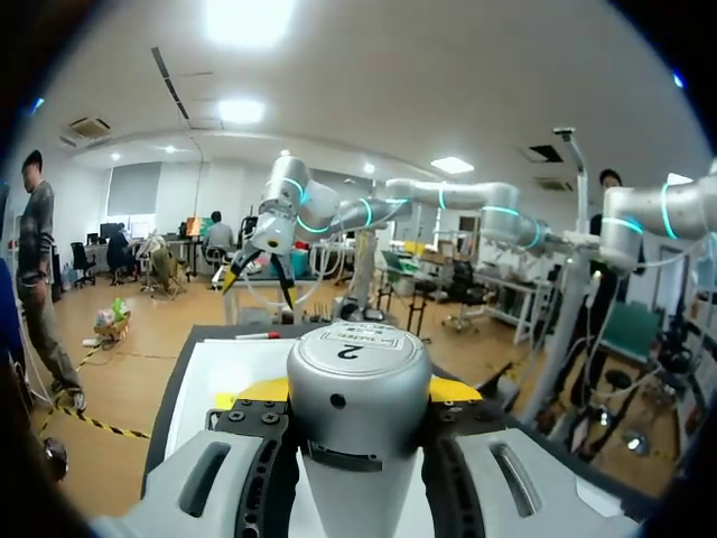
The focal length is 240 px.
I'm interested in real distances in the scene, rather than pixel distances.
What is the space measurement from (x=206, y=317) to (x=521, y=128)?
170.74 inches

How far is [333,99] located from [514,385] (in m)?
3.219

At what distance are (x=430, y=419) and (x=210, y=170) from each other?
17.300ft

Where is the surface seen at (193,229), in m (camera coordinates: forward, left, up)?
(3.490, 3.156, 0.897)

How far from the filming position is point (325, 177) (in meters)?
4.865

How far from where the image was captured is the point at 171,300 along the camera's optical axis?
2558mm

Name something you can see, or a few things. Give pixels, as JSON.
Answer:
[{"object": "white ceiling", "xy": [448, 79]}]

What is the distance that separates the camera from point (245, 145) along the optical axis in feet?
10.929

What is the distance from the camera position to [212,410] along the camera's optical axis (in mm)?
222

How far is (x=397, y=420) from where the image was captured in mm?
63

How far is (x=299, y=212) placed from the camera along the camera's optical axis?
22.99 inches

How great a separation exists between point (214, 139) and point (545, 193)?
20.440ft

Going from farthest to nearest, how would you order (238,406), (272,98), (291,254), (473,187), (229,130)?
(229,130)
(272,98)
(291,254)
(473,187)
(238,406)

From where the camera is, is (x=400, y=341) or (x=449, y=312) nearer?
(x=400, y=341)

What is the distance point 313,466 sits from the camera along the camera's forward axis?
0.232ft

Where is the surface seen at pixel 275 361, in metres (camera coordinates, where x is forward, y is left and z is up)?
(0.535, 0.221, -0.208)

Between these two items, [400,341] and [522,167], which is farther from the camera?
[522,167]

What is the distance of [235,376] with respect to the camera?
1.443 feet
